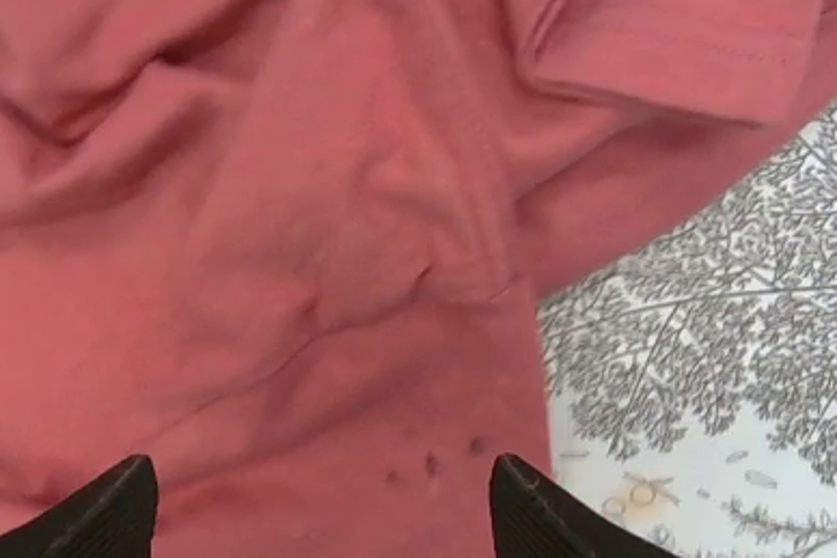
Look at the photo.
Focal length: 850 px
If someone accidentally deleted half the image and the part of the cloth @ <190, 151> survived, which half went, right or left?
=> right
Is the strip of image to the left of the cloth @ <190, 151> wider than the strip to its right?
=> no
